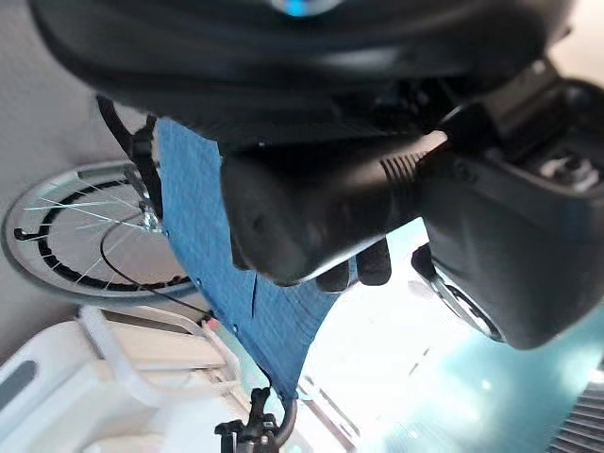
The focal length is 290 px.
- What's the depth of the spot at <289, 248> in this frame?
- 68 mm
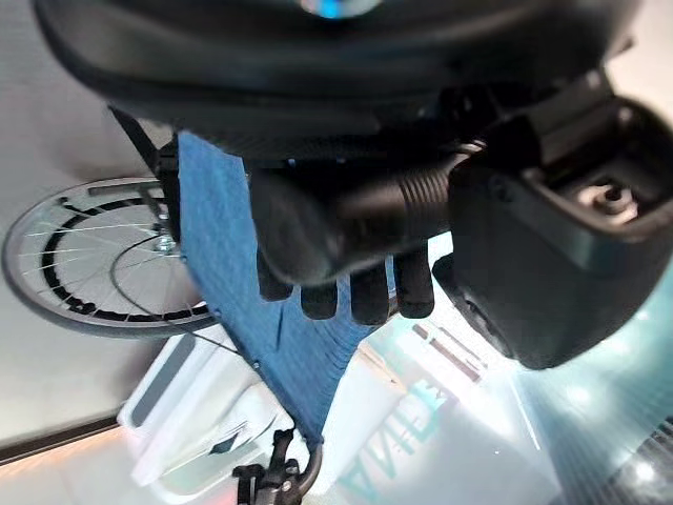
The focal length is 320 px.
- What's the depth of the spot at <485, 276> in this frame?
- 75 mm
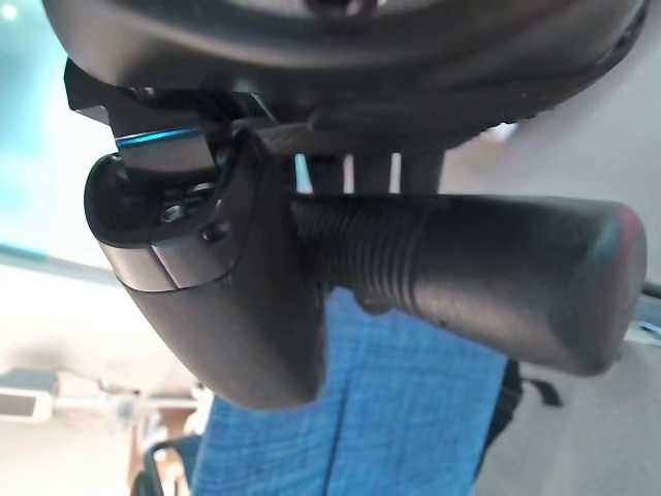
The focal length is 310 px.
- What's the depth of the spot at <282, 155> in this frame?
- 86 mm
